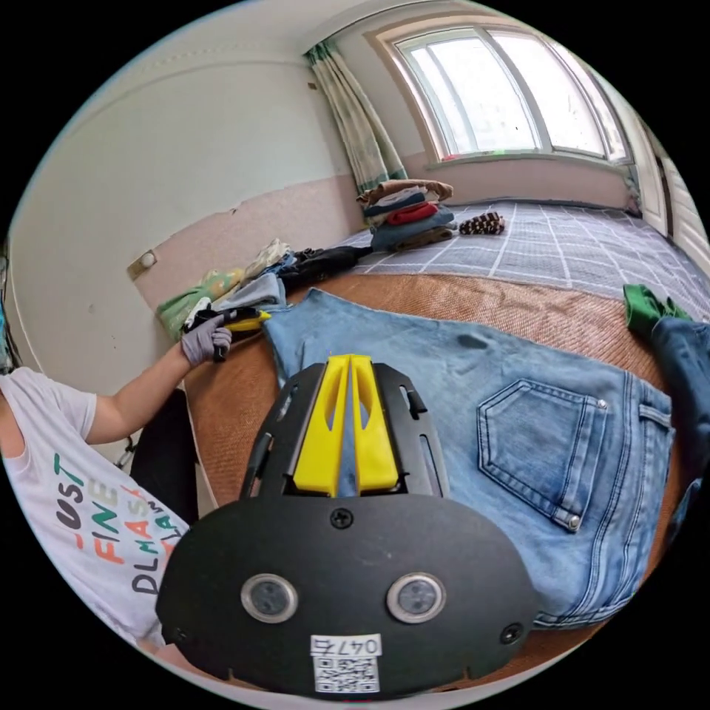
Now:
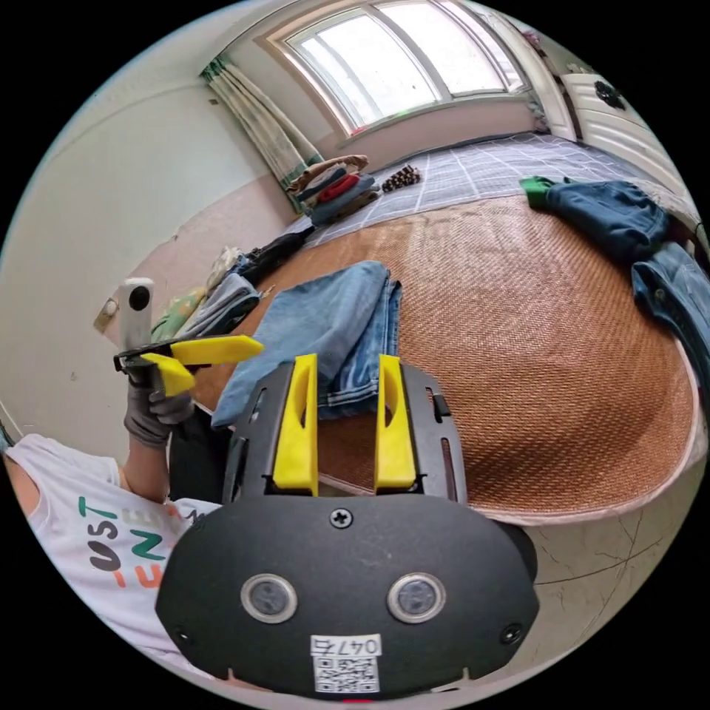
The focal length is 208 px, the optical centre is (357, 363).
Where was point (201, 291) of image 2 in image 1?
[238, 276]
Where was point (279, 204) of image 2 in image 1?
[351, 209]
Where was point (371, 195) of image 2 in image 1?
[445, 233]
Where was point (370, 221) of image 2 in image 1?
[435, 267]
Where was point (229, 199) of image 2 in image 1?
[301, 189]
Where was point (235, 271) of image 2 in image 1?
[275, 270]
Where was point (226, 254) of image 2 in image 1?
[273, 248]
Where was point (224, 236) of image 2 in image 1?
[284, 225]
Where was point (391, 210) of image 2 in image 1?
[463, 262]
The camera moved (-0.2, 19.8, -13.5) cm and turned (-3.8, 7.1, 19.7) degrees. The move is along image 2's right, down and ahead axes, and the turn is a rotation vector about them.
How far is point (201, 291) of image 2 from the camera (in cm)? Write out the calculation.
In image 1: (238, 276)
Lens distortion: too large to triangulate
Estimated depth ≈ 134.5 cm
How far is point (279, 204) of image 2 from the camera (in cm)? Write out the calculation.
In image 1: (351, 209)
Lens distortion: too large to triangulate
Estimated depth ≈ 237.7 cm
